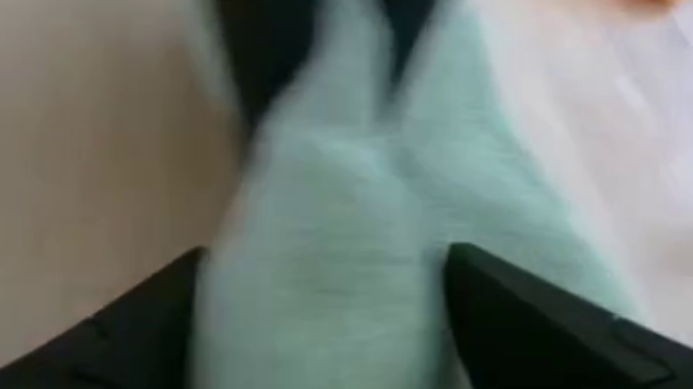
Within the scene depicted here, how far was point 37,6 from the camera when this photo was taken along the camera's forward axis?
120mm

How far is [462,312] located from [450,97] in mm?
78

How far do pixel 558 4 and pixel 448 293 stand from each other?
198 millimetres

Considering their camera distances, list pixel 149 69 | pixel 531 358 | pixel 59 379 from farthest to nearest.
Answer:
pixel 149 69 > pixel 531 358 > pixel 59 379

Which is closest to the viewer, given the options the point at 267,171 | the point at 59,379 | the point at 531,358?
the point at 59,379

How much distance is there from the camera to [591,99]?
0.766ft

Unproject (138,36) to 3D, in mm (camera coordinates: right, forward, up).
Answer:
(-50, 131, 38)

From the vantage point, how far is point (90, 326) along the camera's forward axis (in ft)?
0.226

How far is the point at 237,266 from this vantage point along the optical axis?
0.324 feet

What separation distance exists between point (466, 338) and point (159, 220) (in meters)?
0.062

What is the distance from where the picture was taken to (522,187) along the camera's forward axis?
0.158 m

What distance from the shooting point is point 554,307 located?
0.082 meters

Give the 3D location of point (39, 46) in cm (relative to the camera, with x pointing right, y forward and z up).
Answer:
(-6.7, 11.6, 3.2)

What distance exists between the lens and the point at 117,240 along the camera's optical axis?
10.6 cm

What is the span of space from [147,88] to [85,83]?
0.014m

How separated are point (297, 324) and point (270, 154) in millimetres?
30

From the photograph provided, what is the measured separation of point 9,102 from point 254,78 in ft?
0.174

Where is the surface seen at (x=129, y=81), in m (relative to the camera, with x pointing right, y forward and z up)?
(-0.049, 0.124, 0.026)

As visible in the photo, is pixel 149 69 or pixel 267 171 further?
pixel 149 69

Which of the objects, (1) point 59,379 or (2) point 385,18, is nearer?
(1) point 59,379

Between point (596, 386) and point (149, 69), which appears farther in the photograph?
point (149, 69)

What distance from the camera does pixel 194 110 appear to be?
130 mm

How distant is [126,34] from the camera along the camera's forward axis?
13.0 centimetres
